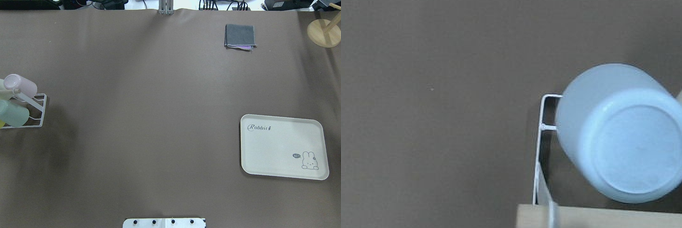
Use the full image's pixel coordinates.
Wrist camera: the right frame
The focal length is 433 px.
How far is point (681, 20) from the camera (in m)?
0.370
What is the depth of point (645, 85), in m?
0.243
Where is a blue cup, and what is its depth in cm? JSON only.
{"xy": [633, 134], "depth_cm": 23.6}
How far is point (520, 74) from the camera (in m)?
0.361
